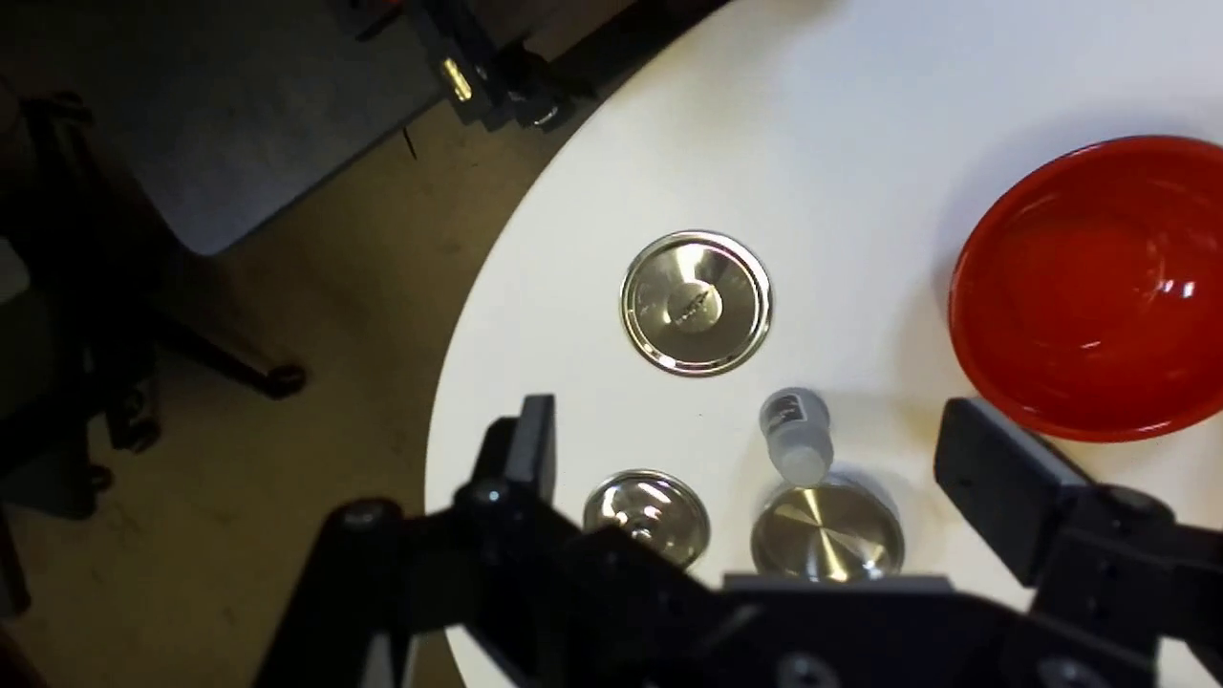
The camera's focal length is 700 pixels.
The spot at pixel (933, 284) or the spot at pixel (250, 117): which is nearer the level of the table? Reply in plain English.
It's the spot at pixel (933, 284).

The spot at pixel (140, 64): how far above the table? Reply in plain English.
Its height is 9.9 cm.

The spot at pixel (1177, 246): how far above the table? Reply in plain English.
It's 2.3 cm up.

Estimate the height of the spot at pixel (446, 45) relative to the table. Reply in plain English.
It's 13.6 cm up.

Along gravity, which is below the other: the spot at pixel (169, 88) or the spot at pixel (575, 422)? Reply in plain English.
It's the spot at pixel (575, 422).

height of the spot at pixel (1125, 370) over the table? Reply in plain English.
Its height is 2.6 cm.

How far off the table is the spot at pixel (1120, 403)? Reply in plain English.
Its height is 4.1 cm.

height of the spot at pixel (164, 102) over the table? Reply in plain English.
It's 10.0 cm up.

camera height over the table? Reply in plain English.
The camera is at 45.5 cm.

